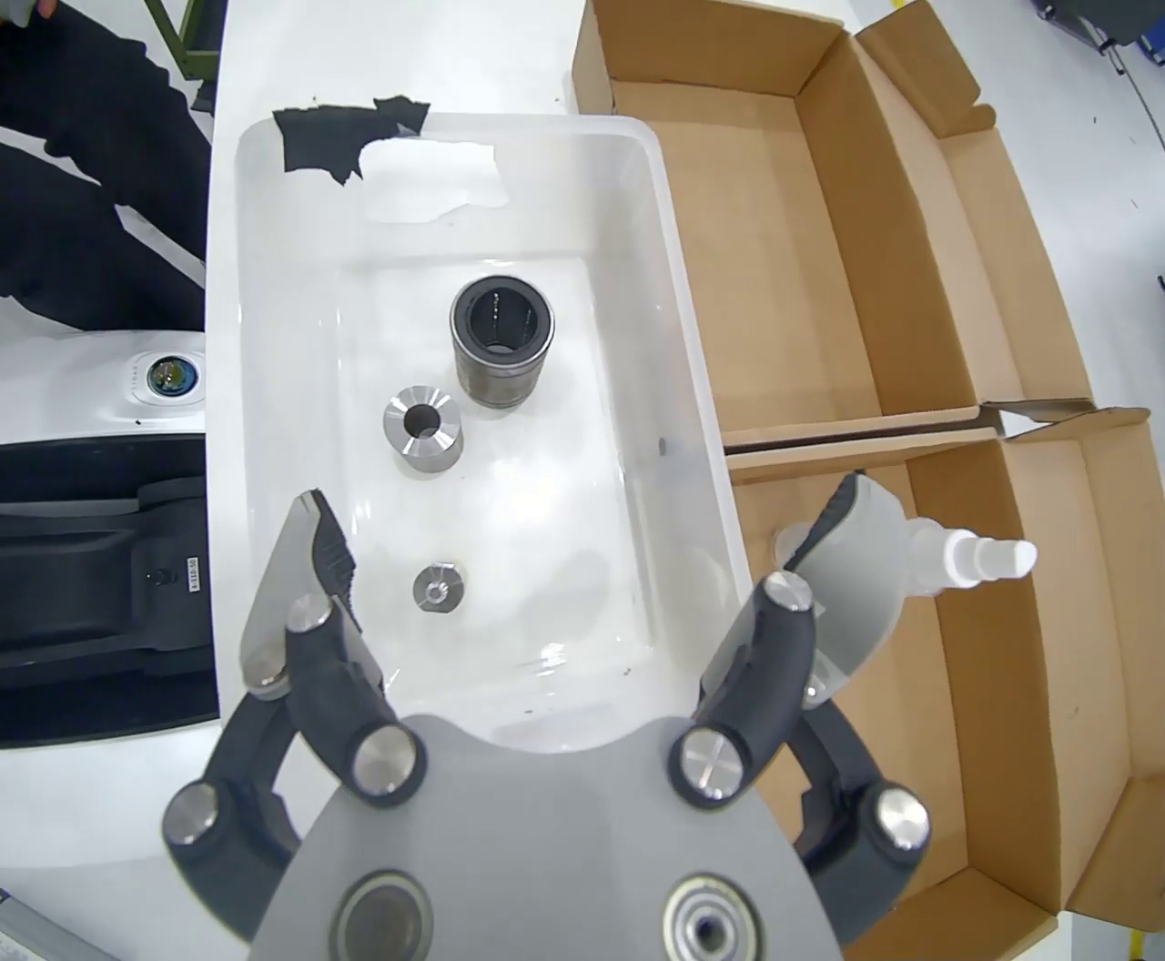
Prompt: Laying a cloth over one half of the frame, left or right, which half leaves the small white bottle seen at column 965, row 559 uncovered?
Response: left

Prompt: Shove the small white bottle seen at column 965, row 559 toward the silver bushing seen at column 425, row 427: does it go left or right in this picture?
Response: left

